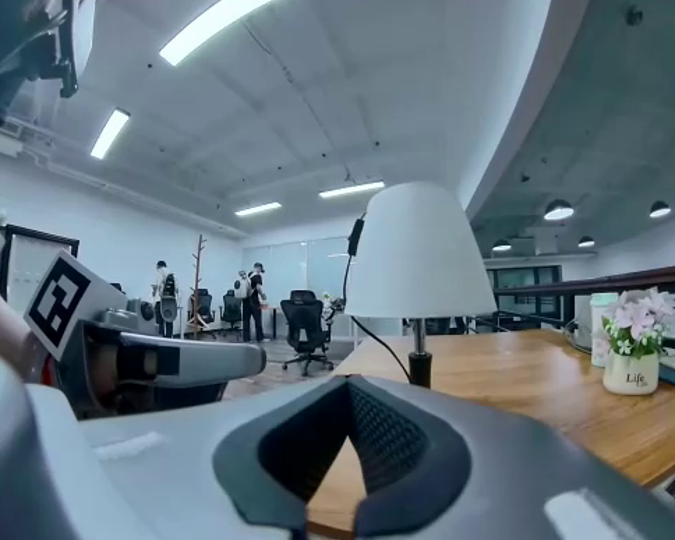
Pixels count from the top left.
What distance separates the surface at (420, 80) from the surface at (281, 349)?
(A) 3.21m
(B) 4.56m
(C) 1.58m
(D) 2.25m
B

Say the depth of the surface at (248, 94).
(A) 4.11m
(B) 1.30m
(C) 2.31m
C

What's the distance from my viewpoint to the surface at (311, 144)?
(A) 3.47m
(B) 6.04m
A

what is distance of the surface at (281, 349) to the camera
(A) 2.35m
(B) 5.25m
(C) 3.52m
C

The surface at (173, 141) vs the surface at (420, 80): is the first one nearer the camera?
(A) No
(B) Yes
A

